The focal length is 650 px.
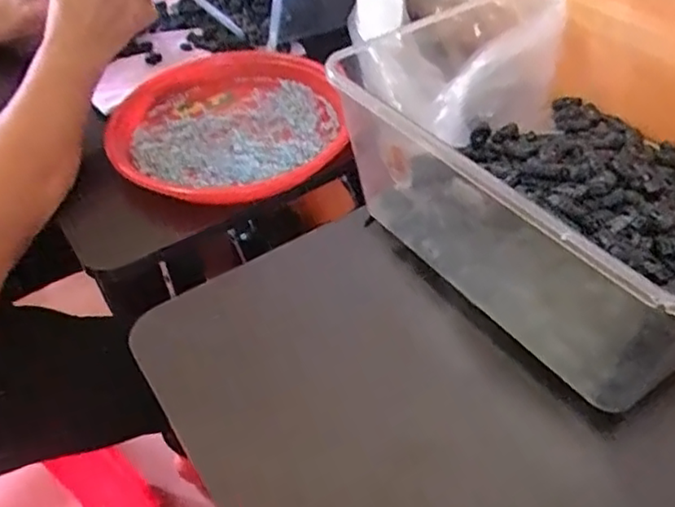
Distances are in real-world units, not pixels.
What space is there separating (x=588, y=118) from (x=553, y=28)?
9.2 centimetres

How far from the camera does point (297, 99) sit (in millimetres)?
696

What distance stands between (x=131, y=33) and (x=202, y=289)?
1.248ft

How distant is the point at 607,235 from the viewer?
0.433 metres

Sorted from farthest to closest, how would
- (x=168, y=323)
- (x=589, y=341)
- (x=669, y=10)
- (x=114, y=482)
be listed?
(x=114, y=482) → (x=669, y=10) → (x=168, y=323) → (x=589, y=341)

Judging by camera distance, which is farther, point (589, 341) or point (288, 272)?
point (288, 272)

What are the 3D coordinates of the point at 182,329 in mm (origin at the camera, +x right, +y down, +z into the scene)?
(-121, 60, 505)

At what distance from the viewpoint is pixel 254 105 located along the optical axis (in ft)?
2.251

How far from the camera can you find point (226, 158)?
61.2 centimetres

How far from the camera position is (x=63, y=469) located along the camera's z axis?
3.317ft

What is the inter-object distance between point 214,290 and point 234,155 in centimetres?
16.4

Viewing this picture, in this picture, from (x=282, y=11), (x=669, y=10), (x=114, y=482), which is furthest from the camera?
(x=114, y=482)

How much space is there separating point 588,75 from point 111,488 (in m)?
0.934

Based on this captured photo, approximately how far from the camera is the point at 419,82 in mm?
646

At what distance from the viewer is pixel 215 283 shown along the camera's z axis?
1.660 ft

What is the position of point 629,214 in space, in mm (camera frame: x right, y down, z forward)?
(202, -27, 447)

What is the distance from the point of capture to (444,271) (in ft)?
1.622

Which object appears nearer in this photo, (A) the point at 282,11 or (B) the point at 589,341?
(B) the point at 589,341

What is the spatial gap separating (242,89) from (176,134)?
100 mm

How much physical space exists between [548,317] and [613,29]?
34.1 centimetres

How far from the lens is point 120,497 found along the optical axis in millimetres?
1065

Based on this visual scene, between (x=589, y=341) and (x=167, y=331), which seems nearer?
(x=589, y=341)

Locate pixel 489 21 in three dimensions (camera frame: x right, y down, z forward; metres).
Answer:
(0.165, -0.252, 0.701)
